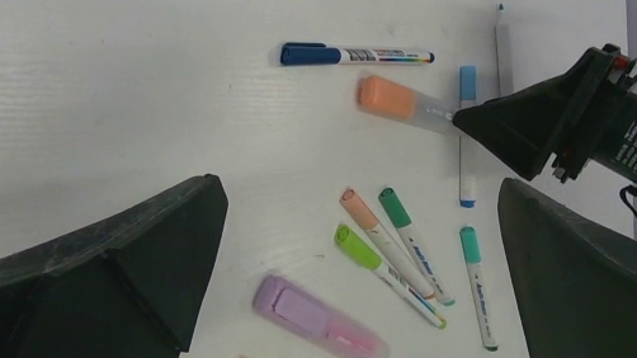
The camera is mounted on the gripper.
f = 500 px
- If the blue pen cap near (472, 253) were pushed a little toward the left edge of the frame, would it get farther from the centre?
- No
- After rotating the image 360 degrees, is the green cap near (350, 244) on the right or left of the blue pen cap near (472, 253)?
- Left
